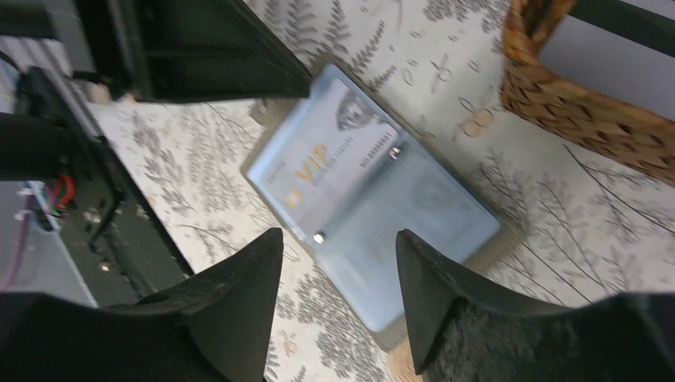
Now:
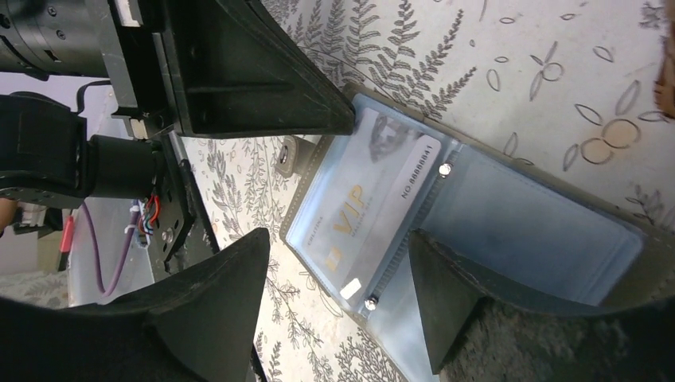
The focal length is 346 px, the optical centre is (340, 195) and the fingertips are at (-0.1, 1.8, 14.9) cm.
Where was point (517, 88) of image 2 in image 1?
[423, 84]
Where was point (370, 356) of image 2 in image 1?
[324, 284]
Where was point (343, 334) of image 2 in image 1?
[300, 273]
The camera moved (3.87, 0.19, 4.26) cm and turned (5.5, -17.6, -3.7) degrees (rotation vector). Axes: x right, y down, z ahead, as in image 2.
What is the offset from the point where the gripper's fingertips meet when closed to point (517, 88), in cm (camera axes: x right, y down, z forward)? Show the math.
Match in image 1: (423, 84)
Lens distortion: small
Corrected for the turn = (423, 84) rotated by (-5.5, 17.6, 3.7) degrees = (552, 117)
Disparity in x = 552 - 517 = 35 px
Pixels from centre = 552 - 340 = 212 px
Depth = (focal length * move right - pixels from centre * move ahead) / disparity = (346 * 3.87 - 212 * 4.26) / 35 = (1339.02 - 903.12) / 35 = 435.9 / 35 = 12.5 cm
Right of the camera = (x - centre x) * depth / focal length = (517 - 340) * 12.5 / 346 = 6.4 cm
Down from the camera = (y - centre y) * depth / focal length = (88 - 195) * 12.5 / 346 = -3.9 cm
Offset = (right, down, depth) - fingertips = (6.4, -3.9, 12.5) - (-0.1, 1.8, 14.9) = (6.5, -5.7, -2.4) cm
Between the fingers? no
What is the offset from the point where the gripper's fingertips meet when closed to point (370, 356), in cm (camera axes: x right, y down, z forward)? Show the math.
Match in image 1: (324, 284)
Lens distortion: small
Corrected for the turn = (324, 284) rotated by (-5.5, 17.6, 3.7) degrees = (426, 326)
Disparity in x = 426 - 370 = 56 px
Pixels from centre = 426 - 340 = 86 px
Depth = (focal length * move right - pixels from centre * move ahead) / disparity = (346 * 3.87 - 86 * 4.26) / 56 = (1339.02 - 366.36) / 56 = 972.66 / 56 = 17.4 cm
Right of the camera = (x - centre x) * depth / focal length = (370 - 340) * 17.4 / 346 = 1.5 cm
Down from the camera = (y - centre y) * depth / focal length = (356 - 195) * 17.4 / 346 = 8.1 cm
Offset = (right, down, depth) - fingertips = (1.5, 8.1, 17.4) - (-0.1, 1.8, 14.9) = (1.6, 6.3, 2.5) cm
Between the fingers? no
